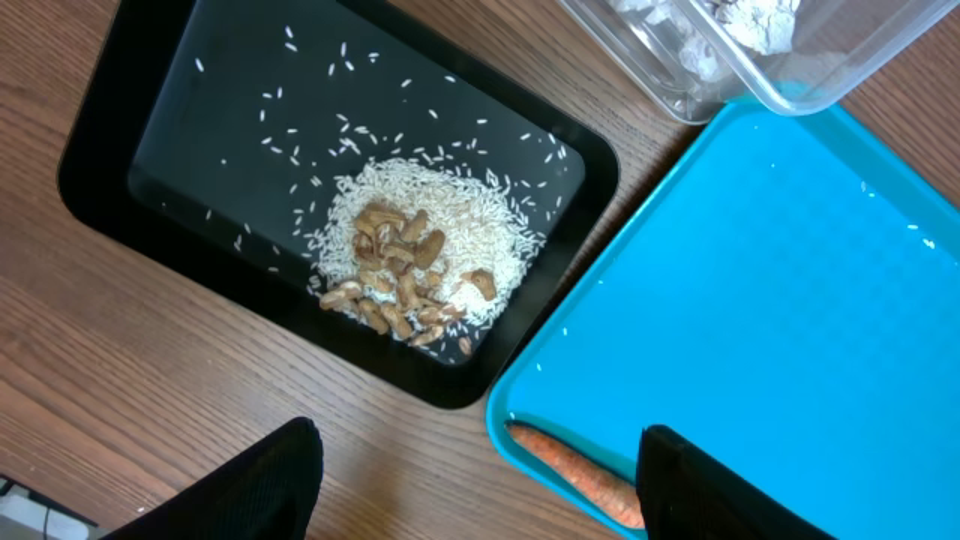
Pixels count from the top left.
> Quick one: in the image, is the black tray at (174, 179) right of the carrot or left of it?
left
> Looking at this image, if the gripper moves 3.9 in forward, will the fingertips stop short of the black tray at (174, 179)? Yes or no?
yes
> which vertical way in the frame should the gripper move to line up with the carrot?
down
